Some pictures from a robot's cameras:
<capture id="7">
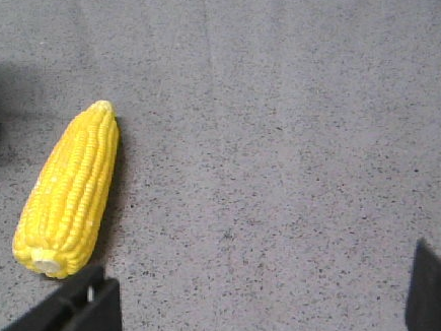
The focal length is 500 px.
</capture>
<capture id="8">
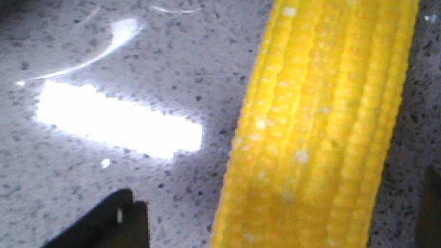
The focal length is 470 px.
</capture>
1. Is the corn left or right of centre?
right
